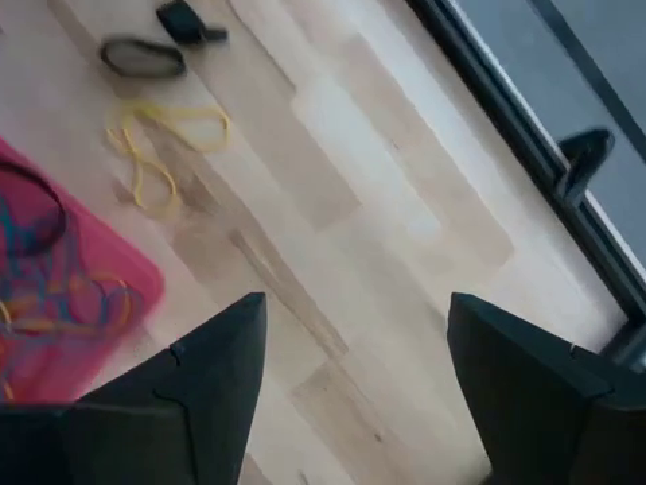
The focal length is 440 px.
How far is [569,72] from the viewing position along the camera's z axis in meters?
1.502

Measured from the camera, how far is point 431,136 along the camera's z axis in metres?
0.360

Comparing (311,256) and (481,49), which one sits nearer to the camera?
(311,256)

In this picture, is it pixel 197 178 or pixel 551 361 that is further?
pixel 197 178

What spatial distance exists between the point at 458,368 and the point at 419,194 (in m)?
0.266

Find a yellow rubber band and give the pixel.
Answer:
[139, 158]

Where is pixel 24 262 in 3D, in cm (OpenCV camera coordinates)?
(-19.1, 1.2, 27.9)

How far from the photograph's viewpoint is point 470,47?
1.184 ft

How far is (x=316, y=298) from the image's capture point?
324mm

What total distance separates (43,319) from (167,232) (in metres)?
0.094

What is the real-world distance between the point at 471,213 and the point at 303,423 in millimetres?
212

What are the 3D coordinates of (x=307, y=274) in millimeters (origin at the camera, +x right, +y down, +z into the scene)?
(-11, 23, 325)

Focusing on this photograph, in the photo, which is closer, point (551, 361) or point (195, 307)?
point (551, 361)

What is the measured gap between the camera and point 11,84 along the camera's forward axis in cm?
29.0

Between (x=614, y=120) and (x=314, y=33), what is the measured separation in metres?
1.585

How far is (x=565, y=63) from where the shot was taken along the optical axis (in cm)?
150.2

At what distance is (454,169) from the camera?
14.27 inches

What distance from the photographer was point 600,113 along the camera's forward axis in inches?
59.40
